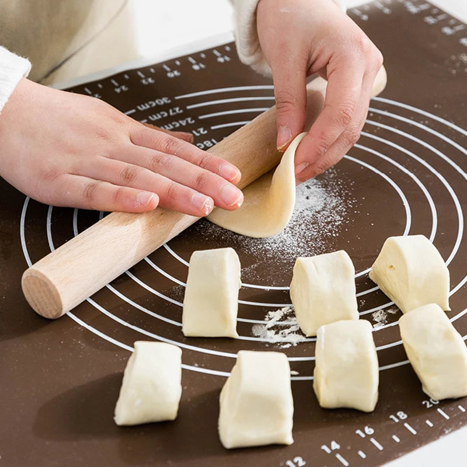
Measured across, the square dough piece near 256,401 comes to 3.9 cm.
From where the picture was taken, the wooden rolling pin is about 68.4 cm away.
Taking depth into account, the square dough piece near 256,401 and the wooden rolling pin near 150,227 are 15.4 cm apart.
Relative to the camera, the square dough piece near 256,401 sits at a depth of 57.8 cm.
